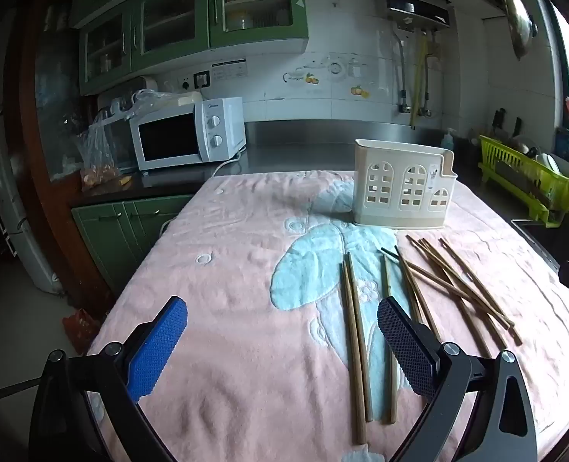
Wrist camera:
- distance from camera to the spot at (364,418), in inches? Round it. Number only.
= 6
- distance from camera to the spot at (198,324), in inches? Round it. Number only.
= 10
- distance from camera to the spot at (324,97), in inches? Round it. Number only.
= 40
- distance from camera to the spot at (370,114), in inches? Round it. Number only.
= 42
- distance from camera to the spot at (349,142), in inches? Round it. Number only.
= 44
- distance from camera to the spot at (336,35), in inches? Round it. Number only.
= 33
